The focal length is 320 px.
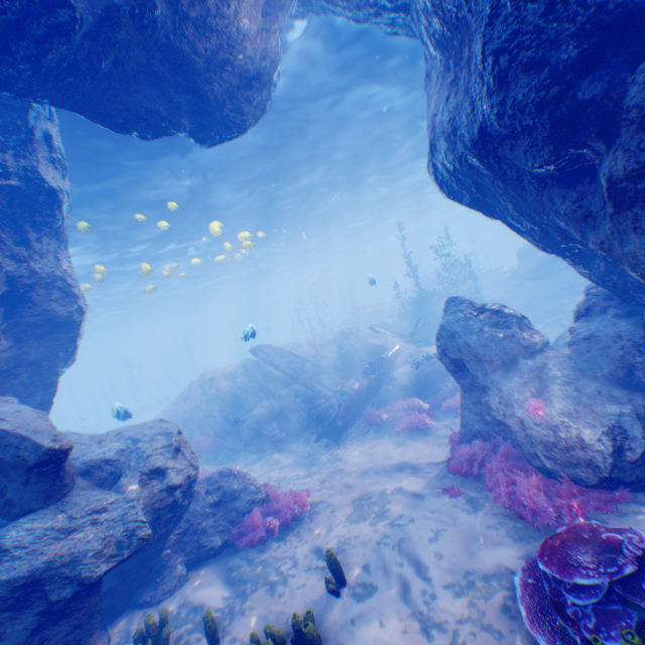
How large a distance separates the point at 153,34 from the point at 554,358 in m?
9.83

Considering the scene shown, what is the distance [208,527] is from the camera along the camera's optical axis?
7598 millimetres

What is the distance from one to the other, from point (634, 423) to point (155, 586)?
918 centimetres

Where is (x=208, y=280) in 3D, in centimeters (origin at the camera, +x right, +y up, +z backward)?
(-1395, 510, -3934)

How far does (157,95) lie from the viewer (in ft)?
22.3

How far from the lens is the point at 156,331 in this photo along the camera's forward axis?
227ft

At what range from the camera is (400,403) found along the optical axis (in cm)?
1356

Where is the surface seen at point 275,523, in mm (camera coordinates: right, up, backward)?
(-1087, -4664, -7480)

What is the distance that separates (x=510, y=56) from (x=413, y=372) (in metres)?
12.2

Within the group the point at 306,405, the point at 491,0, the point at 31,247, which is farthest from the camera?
the point at 306,405

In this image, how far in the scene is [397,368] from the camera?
1650cm

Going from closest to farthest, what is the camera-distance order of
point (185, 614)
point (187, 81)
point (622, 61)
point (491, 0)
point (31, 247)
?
point (622, 61)
point (491, 0)
point (185, 614)
point (187, 81)
point (31, 247)

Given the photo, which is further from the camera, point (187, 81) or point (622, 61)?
point (187, 81)

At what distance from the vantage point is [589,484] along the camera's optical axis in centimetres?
505

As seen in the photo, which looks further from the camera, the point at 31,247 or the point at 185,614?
the point at 31,247

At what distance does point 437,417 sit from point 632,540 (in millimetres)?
8755

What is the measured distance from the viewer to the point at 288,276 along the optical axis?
6147 centimetres

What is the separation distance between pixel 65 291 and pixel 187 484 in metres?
6.28

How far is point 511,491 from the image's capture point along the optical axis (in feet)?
19.0

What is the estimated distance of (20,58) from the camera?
5109 millimetres

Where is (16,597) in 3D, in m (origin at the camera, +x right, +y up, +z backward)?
(-4.16, -3.74, -4.39)

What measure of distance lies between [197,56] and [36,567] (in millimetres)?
8997

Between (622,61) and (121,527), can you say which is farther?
(121,527)
